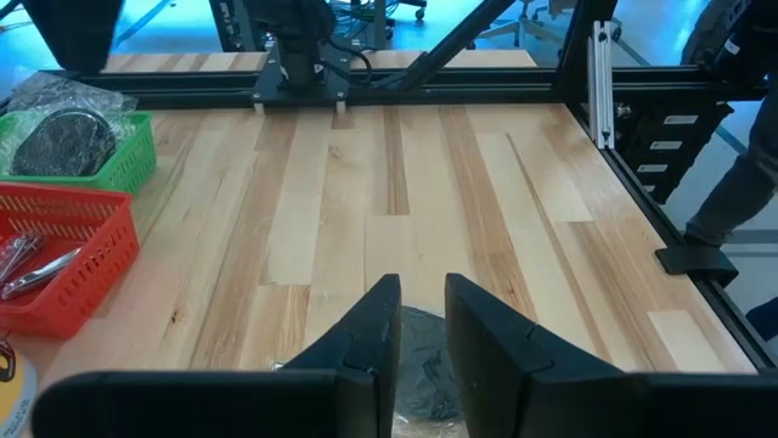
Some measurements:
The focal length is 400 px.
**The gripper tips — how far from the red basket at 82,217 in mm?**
356

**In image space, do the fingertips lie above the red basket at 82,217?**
no

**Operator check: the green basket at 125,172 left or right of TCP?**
left

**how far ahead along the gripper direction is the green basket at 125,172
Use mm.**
271

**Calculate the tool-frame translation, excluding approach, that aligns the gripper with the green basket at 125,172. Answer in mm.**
266 left and 26 down

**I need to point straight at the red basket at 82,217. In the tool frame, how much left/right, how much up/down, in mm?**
276 left and 54 down

